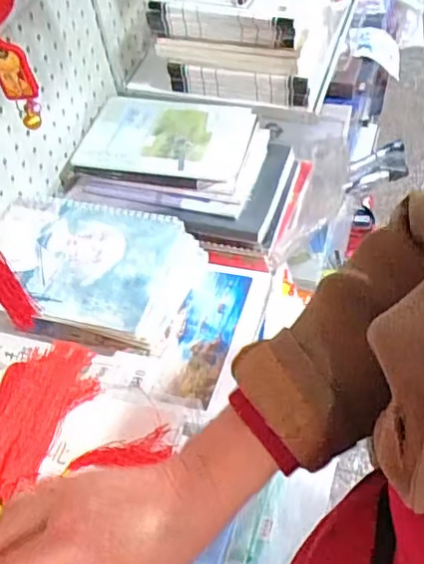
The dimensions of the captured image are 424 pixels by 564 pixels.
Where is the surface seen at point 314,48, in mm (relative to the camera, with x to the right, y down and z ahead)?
(150, -341, 863)

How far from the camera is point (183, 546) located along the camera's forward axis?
1.065 feet

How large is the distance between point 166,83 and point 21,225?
1.001ft

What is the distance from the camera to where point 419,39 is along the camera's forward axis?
2.09 meters

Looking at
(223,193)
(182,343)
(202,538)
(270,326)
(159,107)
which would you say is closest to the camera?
(202,538)

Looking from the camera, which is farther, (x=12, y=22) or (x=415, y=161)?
(x=415, y=161)

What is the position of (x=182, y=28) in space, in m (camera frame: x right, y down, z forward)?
(-0.038, -0.328, 0.776)

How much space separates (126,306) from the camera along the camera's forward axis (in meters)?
0.58

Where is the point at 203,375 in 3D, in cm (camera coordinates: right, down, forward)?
(-0.9, 9.3, 58.9)

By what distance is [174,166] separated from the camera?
726 mm

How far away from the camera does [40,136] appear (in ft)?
2.38

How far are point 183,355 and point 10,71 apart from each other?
31.4cm

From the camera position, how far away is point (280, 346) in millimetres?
368

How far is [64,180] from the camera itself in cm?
80.1

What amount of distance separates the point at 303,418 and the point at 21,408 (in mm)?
275

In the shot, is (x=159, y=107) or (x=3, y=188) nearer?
(x=3, y=188)

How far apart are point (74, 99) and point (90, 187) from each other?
0.12 meters

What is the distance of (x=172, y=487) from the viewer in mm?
336

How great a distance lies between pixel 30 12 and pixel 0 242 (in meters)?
0.25

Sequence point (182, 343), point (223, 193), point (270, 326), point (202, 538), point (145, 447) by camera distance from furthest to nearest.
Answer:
point (270, 326)
point (223, 193)
point (182, 343)
point (145, 447)
point (202, 538)

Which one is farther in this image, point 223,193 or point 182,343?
point 223,193

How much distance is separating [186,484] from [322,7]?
0.73 metres

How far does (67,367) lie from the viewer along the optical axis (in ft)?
1.74
